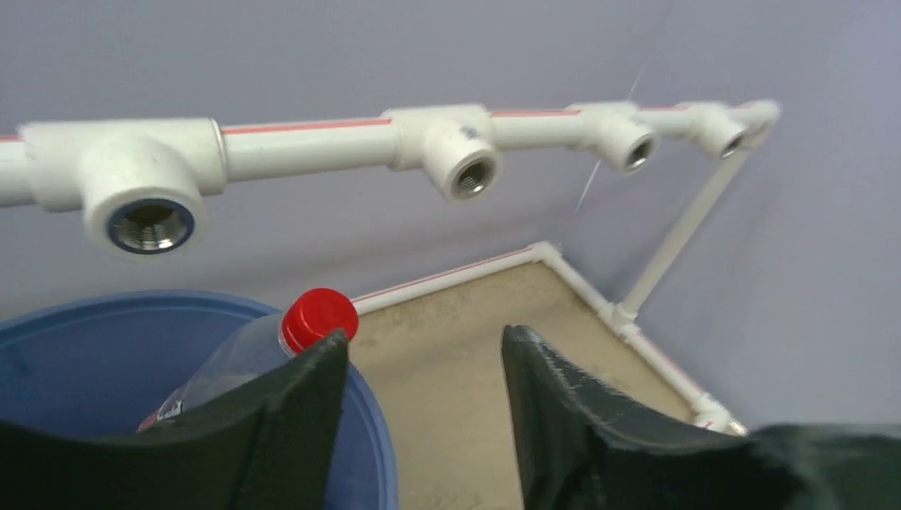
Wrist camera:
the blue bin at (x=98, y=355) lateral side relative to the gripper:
left
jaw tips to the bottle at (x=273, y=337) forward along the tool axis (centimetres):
4.5
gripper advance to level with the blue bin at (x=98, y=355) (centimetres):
5.5
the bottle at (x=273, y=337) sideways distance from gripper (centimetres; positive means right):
-8.7
